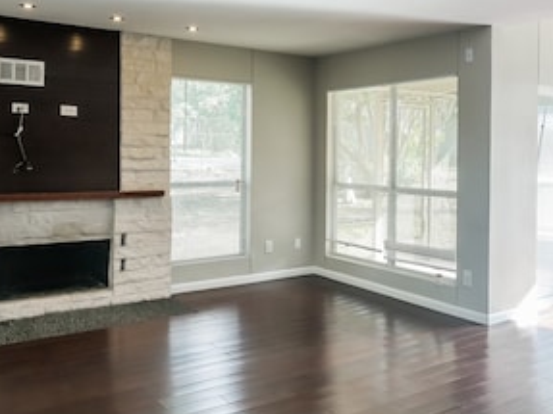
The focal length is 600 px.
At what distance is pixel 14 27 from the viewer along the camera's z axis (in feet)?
17.0

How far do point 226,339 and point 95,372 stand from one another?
997 millimetres

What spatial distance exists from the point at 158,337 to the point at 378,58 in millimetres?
3368

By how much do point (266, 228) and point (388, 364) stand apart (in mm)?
2859

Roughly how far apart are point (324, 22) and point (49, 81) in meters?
2.46

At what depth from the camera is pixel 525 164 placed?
205 inches

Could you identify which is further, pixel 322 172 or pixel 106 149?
pixel 322 172

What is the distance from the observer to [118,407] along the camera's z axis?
3.56 m

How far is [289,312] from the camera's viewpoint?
216 inches

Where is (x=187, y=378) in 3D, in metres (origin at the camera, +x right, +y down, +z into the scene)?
(-0.55, 1.07, 3.97)

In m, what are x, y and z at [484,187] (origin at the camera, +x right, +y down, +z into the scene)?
(1.76, -0.17, 4.99)

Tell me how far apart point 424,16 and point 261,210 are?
2909 mm

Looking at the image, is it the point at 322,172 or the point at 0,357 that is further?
the point at 322,172

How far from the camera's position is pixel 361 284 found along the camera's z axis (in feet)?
21.0

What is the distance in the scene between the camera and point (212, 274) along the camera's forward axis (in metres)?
6.48

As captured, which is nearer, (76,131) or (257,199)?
(76,131)

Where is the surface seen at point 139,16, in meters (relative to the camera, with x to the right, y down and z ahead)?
(-1.12, -1.58, 4.97)

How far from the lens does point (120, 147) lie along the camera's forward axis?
577 cm

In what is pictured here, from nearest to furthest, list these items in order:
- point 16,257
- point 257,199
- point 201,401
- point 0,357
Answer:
point 201,401, point 0,357, point 16,257, point 257,199

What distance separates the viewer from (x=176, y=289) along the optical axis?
20.5ft

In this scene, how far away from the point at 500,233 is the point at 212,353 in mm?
2564

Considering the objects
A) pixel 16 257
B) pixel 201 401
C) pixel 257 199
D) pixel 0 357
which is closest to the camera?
pixel 201 401

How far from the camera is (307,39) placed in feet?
18.9
